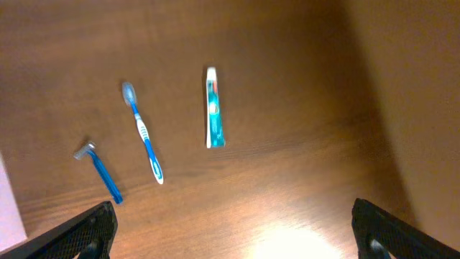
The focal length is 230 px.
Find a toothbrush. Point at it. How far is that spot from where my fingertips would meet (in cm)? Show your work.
Where the fingertips would meet: pixel (227, 214), depth ≈ 9.5 cm
Toothbrush: pixel (128, 89), depth ≈ 40.5 cm
Ahead = object depth − fingertip depth = 40.5 − 9.5 = 31.0 cm
Right of the fingertips ≈ -17.3 cm
Down from the fingertips ≈ -10.3 cm
Distance = √(ahead² + right² + down²) = √(31.0² + (-17.3)² + (-10.3)²) = 37.0 cm
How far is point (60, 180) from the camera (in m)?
0.39
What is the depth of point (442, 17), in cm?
55.7
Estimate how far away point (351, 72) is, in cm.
50.7
